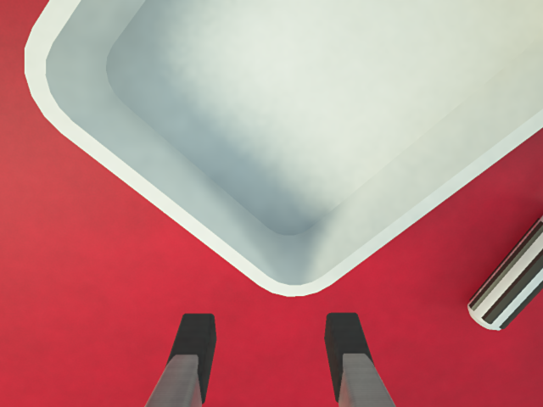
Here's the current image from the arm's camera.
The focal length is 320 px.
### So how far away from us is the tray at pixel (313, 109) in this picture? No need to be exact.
14 cm or so.

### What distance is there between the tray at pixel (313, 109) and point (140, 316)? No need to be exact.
It comes to 16 cm.

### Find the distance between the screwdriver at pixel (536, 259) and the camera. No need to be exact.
It's roughly 16 cm from the lens.

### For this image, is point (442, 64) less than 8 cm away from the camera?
No.

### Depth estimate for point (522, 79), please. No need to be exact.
Roughly 12 cm.

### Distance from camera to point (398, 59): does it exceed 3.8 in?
Yes.

